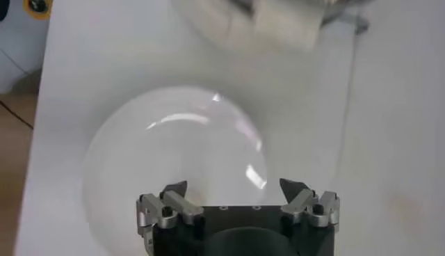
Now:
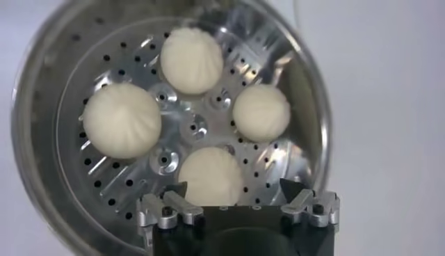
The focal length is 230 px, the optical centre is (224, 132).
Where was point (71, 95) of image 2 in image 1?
out of view
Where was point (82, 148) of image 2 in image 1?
out of view
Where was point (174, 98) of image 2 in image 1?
out of view
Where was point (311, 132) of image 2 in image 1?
out of view
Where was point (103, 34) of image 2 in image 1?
out of view
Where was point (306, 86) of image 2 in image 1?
out of view
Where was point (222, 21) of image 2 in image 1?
out of view
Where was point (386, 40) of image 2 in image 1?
out of view
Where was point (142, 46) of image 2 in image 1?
out of view
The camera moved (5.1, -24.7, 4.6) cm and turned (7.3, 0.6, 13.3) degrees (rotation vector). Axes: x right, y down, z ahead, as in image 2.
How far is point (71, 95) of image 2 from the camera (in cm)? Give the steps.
In image 1: out of view, so can't triangulate
Estimated depth ≈ 23.7 cm
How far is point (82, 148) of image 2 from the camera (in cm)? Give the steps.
In image 1: out of view, so can't triangulate
Estimated depth ≈ 23.3 cm
